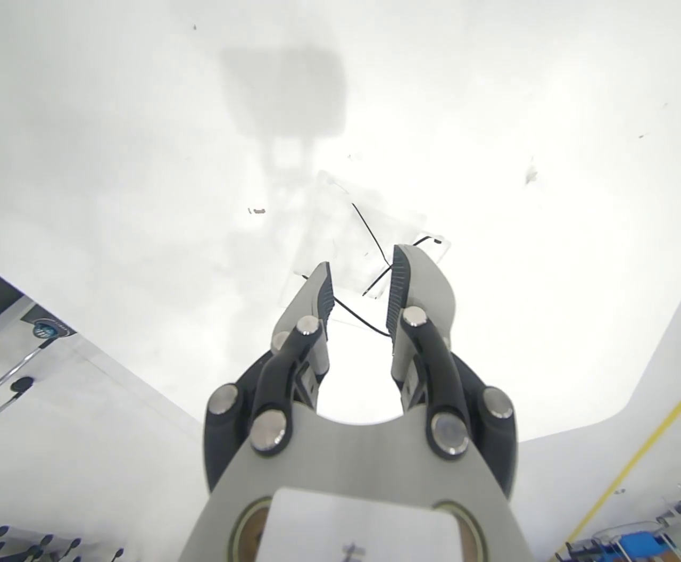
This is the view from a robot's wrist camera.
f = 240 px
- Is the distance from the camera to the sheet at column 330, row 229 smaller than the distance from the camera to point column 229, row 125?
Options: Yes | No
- No
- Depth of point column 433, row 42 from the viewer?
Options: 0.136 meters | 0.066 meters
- 0.136 meters
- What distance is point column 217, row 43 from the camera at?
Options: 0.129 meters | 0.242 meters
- 0.129 meters
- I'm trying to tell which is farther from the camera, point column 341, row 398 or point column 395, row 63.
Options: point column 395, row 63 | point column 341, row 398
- point column 341, row 398
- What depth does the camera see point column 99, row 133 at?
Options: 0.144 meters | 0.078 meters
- 0.144 meters
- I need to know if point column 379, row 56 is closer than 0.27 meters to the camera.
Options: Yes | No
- Yes
